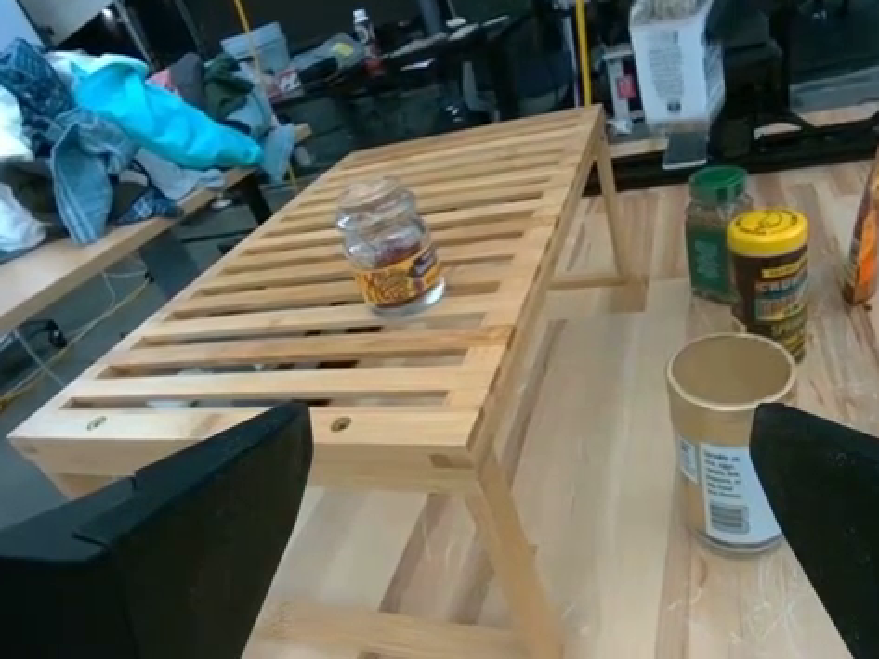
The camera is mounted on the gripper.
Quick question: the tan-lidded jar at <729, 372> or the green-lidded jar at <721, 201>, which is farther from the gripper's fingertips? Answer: green-lidded jar
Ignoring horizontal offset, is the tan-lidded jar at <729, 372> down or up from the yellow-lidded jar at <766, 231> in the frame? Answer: down
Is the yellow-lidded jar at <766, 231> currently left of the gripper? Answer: nope
